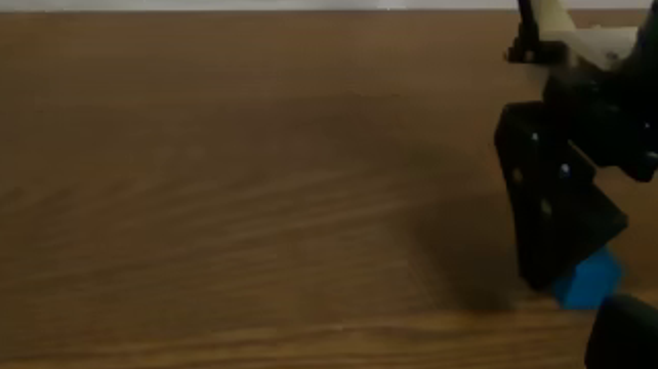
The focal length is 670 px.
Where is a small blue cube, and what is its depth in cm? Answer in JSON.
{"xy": [589, 283], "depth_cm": 33.6}
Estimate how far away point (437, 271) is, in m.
0.358
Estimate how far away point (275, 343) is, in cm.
31.0
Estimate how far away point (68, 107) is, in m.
0.474
